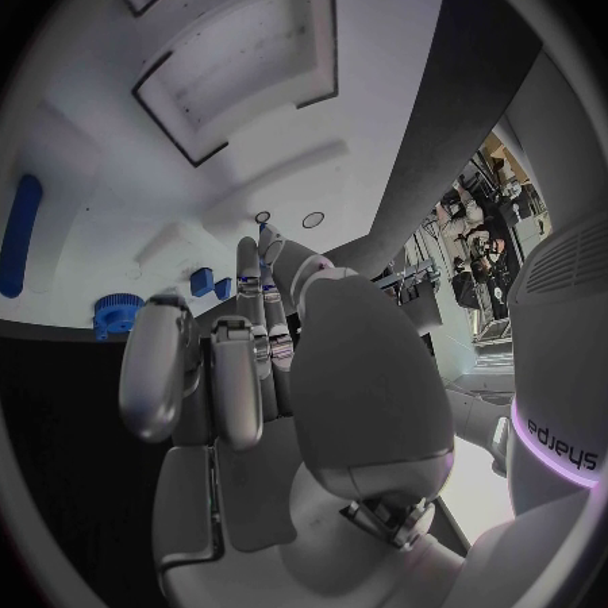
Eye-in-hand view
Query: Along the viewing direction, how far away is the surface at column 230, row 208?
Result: 11.5 centimeters from the camera.
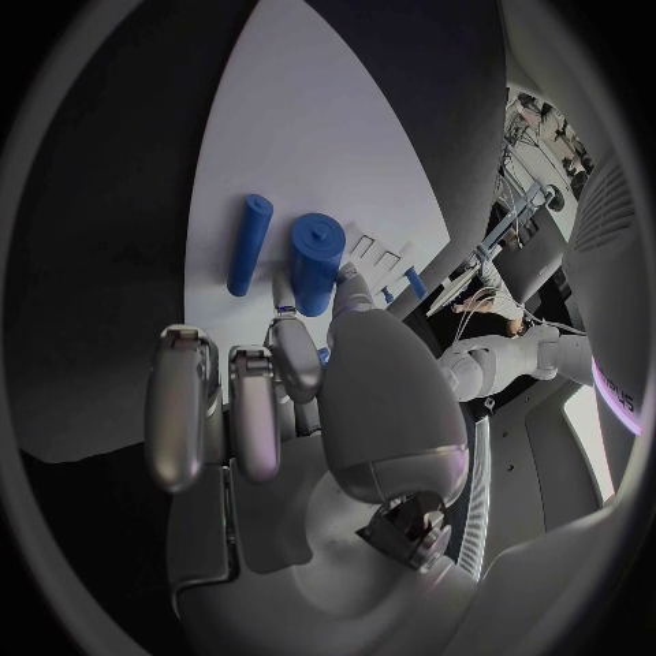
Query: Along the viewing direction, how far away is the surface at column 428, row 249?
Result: 26.6 centimeters from the camera.
